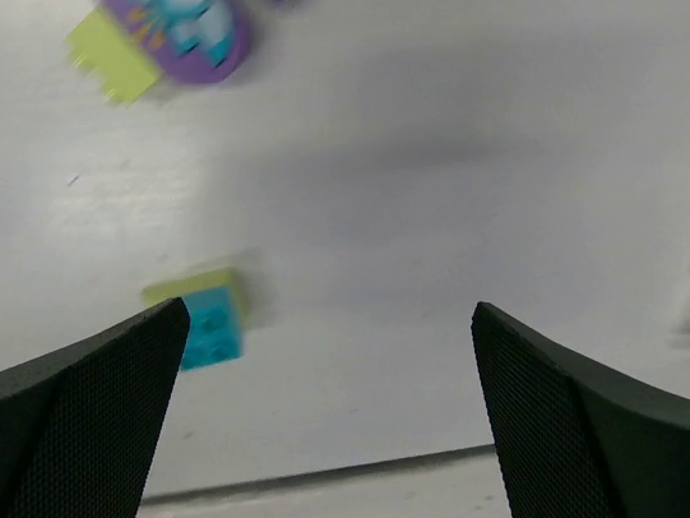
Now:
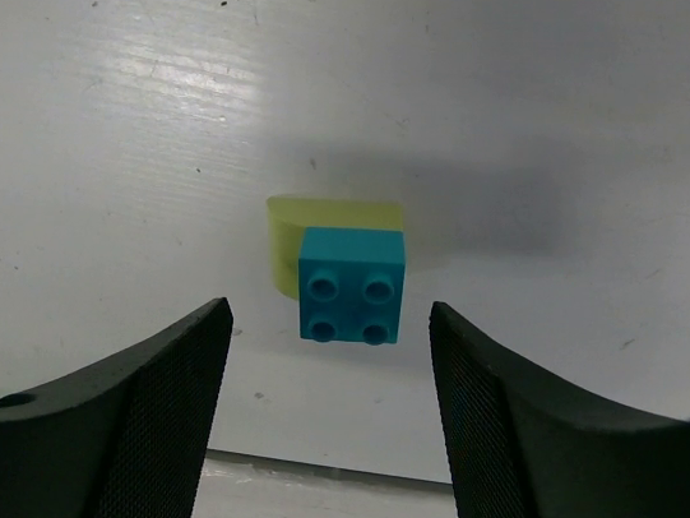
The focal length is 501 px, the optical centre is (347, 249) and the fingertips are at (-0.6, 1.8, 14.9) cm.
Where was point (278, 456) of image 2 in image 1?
[219, 482]
